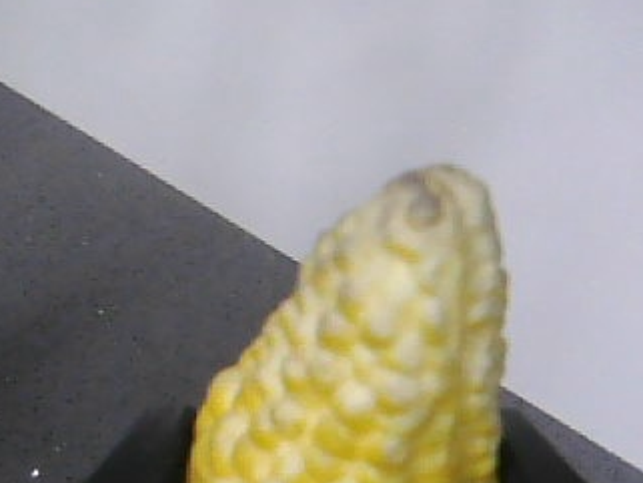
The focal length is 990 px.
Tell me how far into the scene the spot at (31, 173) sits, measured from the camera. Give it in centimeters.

86.1 cm.

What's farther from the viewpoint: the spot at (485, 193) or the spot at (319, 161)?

The spot at (319, 161).

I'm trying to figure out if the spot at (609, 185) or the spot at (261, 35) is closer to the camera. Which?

The spot at (609, 185).

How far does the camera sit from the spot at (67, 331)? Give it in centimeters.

71.4 cm.

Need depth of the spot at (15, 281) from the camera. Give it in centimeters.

74.8 cm.

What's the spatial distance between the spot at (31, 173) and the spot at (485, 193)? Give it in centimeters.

80.3 cm.

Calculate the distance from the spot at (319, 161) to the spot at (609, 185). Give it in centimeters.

23.3 cm.

